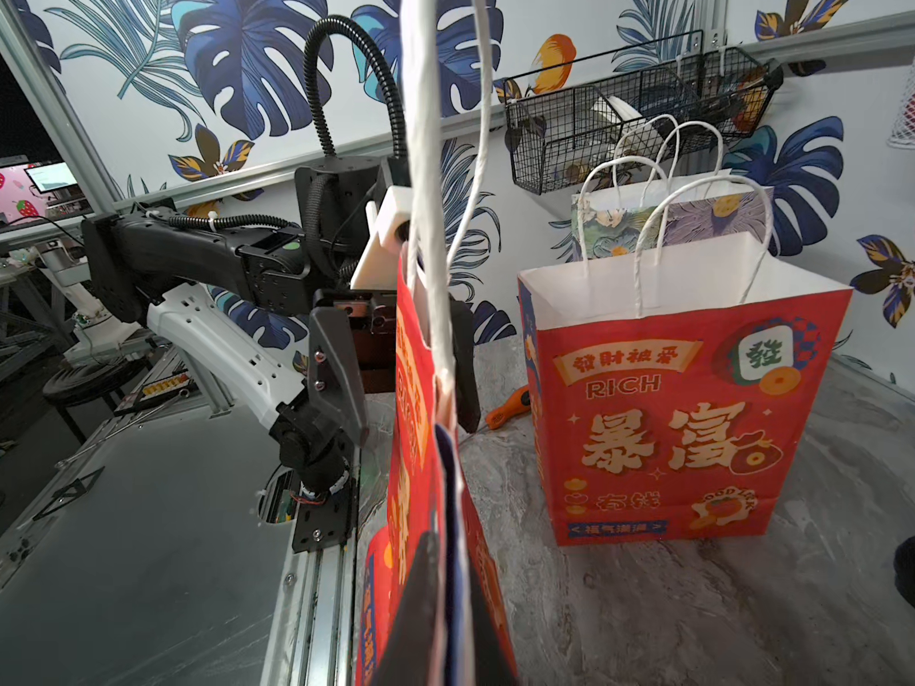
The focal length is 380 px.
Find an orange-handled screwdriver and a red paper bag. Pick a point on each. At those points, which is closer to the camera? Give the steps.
Orange-handled screwdriver: at (516, 406), depth: about 60.5 cm
Red paper bag: at (676, 344), depth: about 28.9 cm
Depths: 28.9 < 60.5
Answer: red paper bag
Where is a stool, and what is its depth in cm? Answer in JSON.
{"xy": [74, 387], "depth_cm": 136.5}
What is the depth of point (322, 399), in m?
0.22
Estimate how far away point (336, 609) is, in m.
0.42
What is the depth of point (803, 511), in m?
0.41
